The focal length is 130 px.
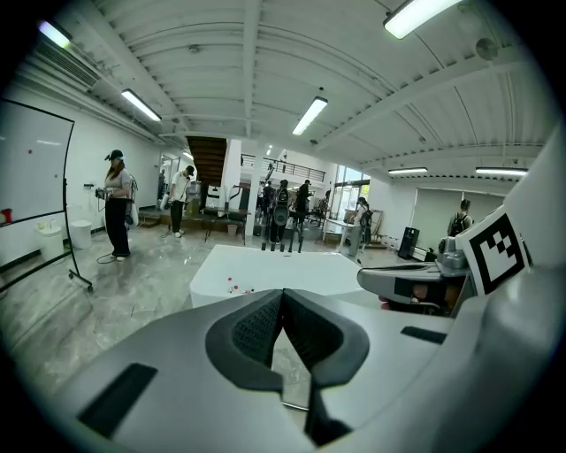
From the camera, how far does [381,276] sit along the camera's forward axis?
0.161 metres

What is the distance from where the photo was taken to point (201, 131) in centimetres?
297.5

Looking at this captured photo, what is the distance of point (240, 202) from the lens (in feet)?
13.091

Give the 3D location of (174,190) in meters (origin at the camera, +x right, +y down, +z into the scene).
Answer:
(-2.419, -0.774, 2.459)

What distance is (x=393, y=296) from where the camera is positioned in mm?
140

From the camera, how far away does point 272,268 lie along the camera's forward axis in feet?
4.450

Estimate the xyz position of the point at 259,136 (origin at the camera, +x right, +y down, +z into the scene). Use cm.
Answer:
(-67.7, -254.3, 339.8)

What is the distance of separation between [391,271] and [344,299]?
0.908 metres

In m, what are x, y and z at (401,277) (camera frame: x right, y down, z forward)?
(0.155, 0.068, 0.136)

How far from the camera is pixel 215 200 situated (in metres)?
4.086

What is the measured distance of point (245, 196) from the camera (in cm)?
400.4

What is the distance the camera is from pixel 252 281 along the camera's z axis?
51.60 inches

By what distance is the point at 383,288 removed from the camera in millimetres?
156
